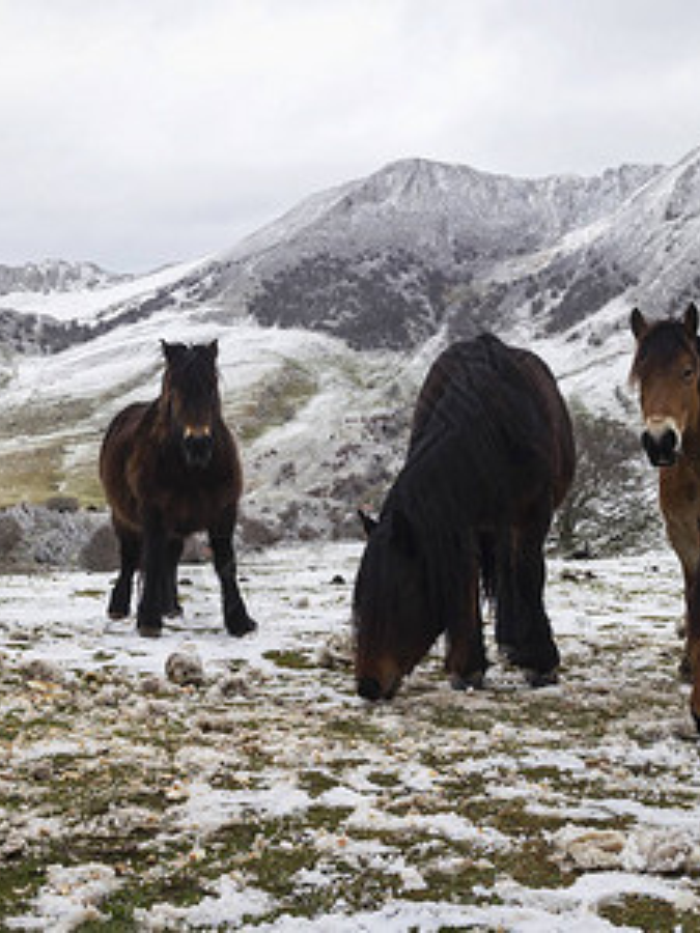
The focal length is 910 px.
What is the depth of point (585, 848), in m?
3.420
